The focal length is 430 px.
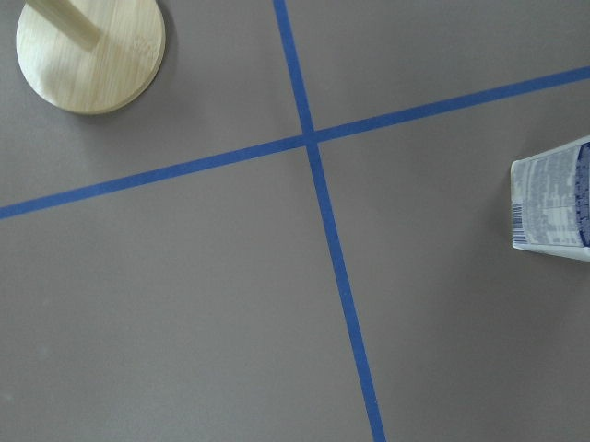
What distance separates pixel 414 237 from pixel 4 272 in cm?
34.8

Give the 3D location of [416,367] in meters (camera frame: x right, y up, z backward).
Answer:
(0.098, -0.118, -0.349)

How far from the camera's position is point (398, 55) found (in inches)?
13.97

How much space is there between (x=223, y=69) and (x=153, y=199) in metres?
0.12

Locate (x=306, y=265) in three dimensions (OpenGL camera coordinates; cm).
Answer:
(0.9, -3.5, -35.4)

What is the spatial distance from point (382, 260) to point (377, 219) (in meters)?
0.03

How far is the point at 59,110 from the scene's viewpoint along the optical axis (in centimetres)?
36.6

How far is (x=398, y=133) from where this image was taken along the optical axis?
0.35 m

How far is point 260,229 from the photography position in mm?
357

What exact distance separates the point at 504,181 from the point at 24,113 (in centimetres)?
40.8

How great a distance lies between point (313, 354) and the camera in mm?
352

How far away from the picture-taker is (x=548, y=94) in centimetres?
34.9

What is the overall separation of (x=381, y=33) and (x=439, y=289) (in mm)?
217

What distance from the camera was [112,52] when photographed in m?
0.35

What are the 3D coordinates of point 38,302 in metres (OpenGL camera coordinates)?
(-0.218, -0.067, -0.363)

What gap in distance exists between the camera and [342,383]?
1.151ft

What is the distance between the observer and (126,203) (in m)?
0.36

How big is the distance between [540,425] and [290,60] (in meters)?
0.36
